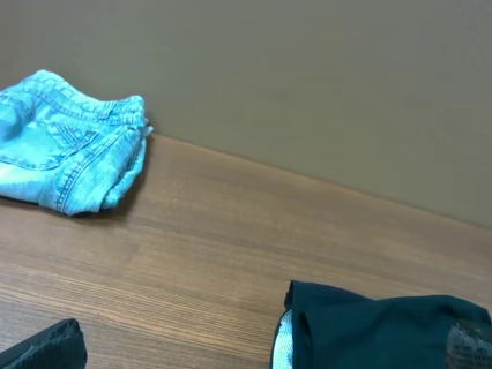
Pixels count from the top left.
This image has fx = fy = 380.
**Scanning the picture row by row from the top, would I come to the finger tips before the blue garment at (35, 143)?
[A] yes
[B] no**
B

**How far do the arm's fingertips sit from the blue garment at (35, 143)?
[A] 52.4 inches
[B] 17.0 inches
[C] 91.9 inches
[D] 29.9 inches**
B

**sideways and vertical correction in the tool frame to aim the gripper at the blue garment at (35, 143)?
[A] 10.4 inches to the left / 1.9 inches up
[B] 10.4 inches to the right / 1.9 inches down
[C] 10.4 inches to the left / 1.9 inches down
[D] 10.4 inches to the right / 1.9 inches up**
C

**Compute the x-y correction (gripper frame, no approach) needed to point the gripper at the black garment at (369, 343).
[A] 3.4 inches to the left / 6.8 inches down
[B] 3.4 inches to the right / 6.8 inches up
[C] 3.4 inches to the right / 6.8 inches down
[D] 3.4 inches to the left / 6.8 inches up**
C

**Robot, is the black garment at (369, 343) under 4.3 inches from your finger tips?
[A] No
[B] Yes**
A

